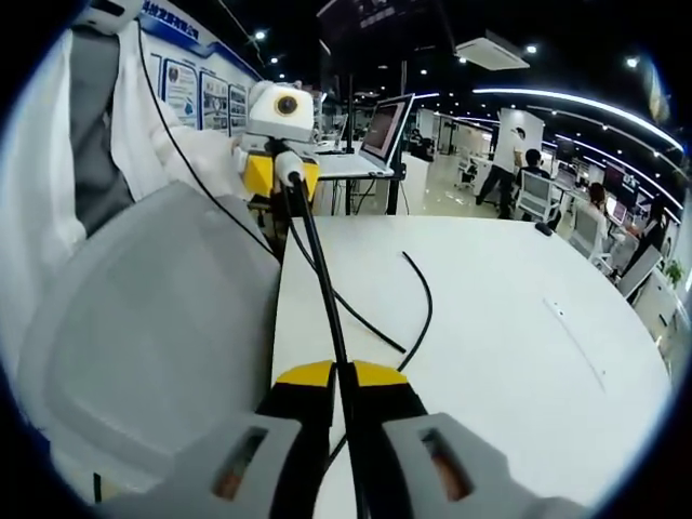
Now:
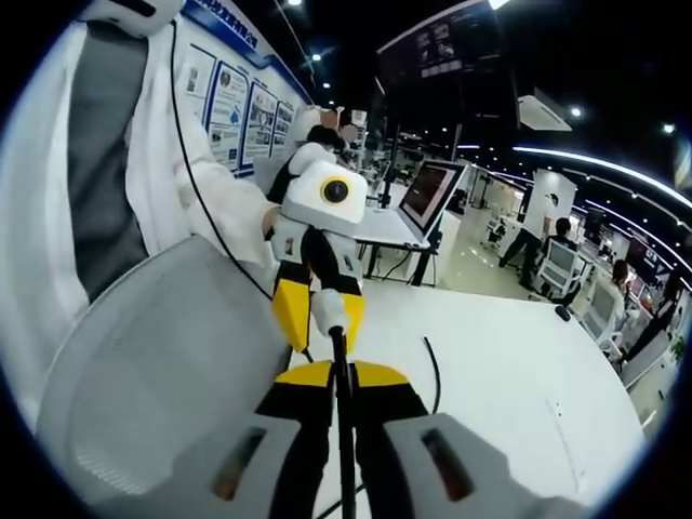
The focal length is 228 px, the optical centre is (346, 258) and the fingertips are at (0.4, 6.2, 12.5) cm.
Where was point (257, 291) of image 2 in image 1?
[238, 227]
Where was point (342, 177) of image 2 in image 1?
[290, 94]
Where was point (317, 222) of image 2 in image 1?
[276, 133]
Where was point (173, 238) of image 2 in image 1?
[155, 187]
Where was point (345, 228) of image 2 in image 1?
[300, 134]
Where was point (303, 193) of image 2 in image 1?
[260, 112]
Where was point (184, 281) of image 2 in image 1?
[169, 217]
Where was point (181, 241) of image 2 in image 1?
[163, 187]
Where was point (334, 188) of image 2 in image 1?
[285, 103]
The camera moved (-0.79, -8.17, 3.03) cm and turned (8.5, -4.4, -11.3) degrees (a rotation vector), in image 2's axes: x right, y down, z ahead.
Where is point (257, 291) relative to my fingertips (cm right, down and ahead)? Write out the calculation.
Match in image 1: (238, 227)
Lens distortion: too large to triangulate
Estimated depth ≈ 33.5 cm
Right of the camera ≈ -13.9 cm
Down from the camera ≈ 5.1 cm
Offset = (right, down, depth) - fingertips = (-13.9, 5.1, 33.5) - (0.4, 6.2, 12.5) = (-14.3, -1.1, 21.0) cm
Would closing now pinch that exact spot? no
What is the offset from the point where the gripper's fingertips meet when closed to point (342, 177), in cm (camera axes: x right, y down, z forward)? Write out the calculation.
Match in image 1: (290, 94)
Lens distortion: too large to triangulate
Estimated depth ≈ 19.4 cm
Right of the camera ≈ -0.4 cm
Down from the camera ≈ -7.2 cm
Offset = (right, down, depth) - fingertips = (-0.4, -7.2, 19.4) - (0.4, 6.2, 12.5) = (-0.8, -13.4, 6.9) cm
Would closing now pinch that exact spot? no
